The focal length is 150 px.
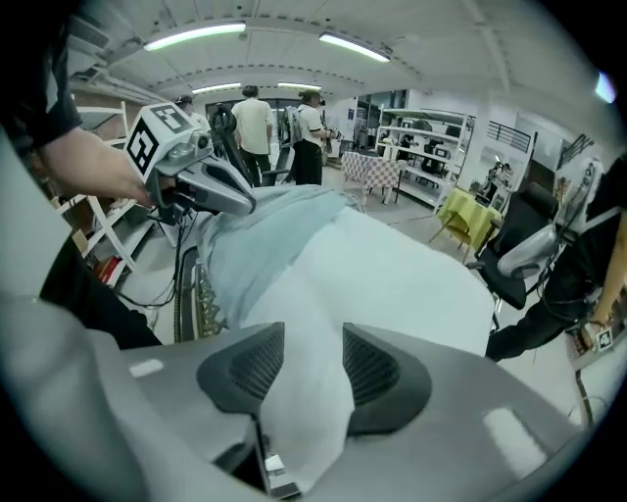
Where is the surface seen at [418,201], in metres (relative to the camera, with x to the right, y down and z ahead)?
(2.303, -1.085, 2.722)

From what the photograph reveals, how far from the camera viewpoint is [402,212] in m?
2.232

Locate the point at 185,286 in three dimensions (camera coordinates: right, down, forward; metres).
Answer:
(-0.338, 0.094, 0.315)

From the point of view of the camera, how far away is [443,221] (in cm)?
139.1

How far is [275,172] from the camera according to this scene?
1.182m

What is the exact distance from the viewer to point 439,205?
7.468ft

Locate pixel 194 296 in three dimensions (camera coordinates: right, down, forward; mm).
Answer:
(-303, 116, 309)

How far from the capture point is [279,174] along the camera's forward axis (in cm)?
122.0

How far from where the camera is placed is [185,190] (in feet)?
0.465

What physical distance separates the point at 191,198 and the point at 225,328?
0.822 ft

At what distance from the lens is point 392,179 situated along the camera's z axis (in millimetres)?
2087

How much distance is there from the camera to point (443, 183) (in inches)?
79.92

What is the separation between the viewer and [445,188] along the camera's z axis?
2.028 m
